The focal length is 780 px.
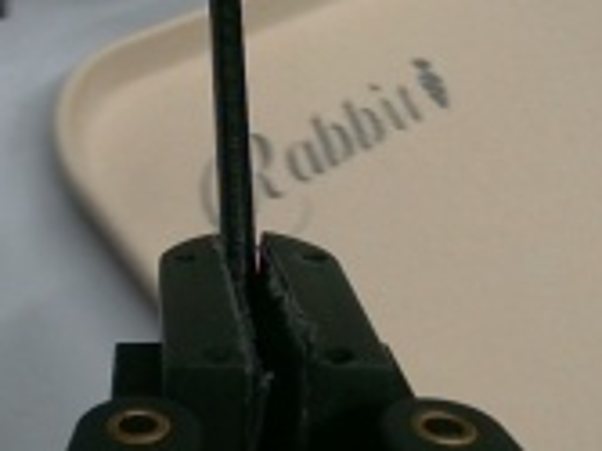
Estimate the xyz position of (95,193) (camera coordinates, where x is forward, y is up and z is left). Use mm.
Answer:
(182, 8, 49)

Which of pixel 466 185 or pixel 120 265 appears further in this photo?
pixel 466 185

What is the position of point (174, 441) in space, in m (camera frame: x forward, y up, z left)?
(0.066, -0.019, 0.011)

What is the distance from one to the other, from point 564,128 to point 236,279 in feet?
0.649

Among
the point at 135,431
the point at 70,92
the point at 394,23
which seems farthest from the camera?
the point at 394,23

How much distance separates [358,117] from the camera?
0.782ft

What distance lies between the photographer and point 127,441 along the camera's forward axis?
66mm

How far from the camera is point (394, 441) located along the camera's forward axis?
0.231ft

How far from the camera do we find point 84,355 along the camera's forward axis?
16.8 cm

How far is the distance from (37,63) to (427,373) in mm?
131

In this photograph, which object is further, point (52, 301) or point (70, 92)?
point (70, 92)

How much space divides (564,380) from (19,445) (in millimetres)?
138

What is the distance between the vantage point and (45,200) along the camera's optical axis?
185mm

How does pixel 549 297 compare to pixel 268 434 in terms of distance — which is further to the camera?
pixel 549 297

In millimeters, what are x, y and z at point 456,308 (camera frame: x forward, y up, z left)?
(213, -22, -39)

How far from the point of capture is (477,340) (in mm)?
210

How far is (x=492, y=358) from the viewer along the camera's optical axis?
0.682 ft

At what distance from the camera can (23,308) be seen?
169 mm

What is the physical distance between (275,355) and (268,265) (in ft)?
0.050

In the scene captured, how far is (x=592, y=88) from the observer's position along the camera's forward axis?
286 mm

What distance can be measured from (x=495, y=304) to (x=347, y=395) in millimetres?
149

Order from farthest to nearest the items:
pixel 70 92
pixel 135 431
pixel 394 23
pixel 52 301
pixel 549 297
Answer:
pixel 394 23 → pixel 549 297 → pixel 70 92 → pixel 52 301 → pixel 135 431

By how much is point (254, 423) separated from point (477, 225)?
16.3cm
